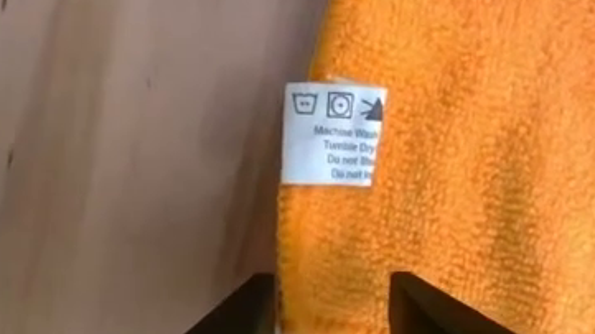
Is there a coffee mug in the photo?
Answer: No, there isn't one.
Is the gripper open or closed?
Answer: It is open.
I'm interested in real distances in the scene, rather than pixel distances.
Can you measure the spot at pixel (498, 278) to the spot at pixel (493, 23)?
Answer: Approx. 0.052 metres.
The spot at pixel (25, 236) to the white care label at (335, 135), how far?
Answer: Approx. 0.067 metres.
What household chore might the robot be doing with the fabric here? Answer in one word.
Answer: Folding
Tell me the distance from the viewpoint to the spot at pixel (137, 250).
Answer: Approx. 0.110 metres.
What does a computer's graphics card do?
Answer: It produces the images that a computer shows on its screen.
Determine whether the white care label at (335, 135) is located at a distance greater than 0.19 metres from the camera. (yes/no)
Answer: No.
